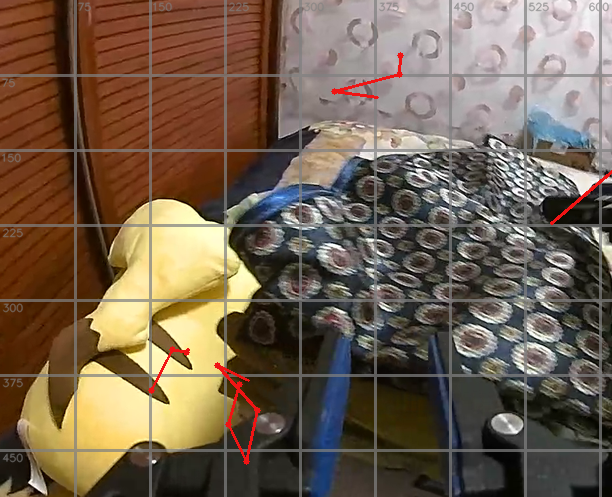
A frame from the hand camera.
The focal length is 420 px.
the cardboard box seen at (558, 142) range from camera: 161.3 cm
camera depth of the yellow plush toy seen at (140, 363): 34.0 cm
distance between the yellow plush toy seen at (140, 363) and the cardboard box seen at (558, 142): 191.2 cm
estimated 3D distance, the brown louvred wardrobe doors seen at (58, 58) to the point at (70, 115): 9.3 cm
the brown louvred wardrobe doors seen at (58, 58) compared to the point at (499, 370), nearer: The point at (499, 370)
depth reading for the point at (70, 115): 55.6 cm
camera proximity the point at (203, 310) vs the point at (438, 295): The point at (438, 295)
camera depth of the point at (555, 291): 16.2 cm
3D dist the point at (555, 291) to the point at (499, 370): 5.9 cm
